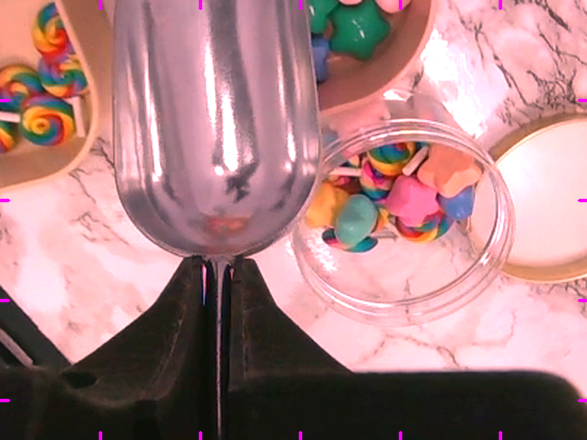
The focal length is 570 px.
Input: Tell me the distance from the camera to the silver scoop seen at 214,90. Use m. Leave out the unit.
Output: 0.122
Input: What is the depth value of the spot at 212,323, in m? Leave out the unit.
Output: 0.101
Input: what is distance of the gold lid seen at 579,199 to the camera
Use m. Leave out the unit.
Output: 0.279
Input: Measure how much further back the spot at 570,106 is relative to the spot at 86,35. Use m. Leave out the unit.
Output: 0.053
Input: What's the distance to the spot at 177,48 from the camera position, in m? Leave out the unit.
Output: 0.121
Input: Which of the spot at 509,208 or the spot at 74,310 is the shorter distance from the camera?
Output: spot at 509,208
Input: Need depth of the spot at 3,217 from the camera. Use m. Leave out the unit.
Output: 0.282
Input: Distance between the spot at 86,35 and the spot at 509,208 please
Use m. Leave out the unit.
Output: 0.178
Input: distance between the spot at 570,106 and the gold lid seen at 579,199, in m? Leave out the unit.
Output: 0.047
